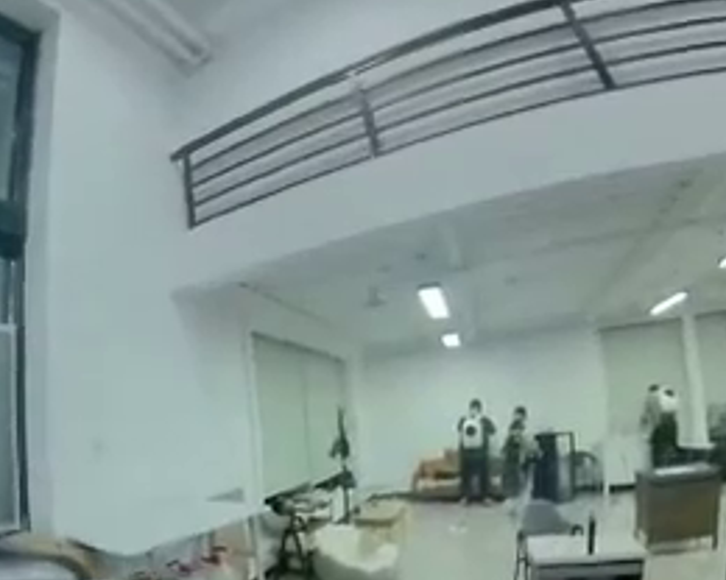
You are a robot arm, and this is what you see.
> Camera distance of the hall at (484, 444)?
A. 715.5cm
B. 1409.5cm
A
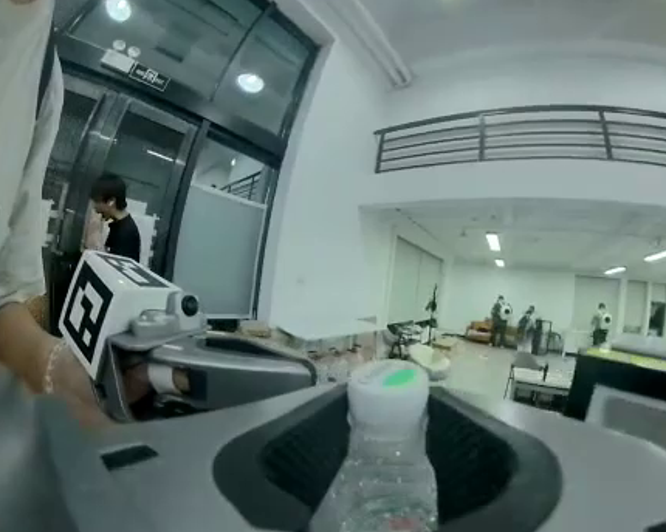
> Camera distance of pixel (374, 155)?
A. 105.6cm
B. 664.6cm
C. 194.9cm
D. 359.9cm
D
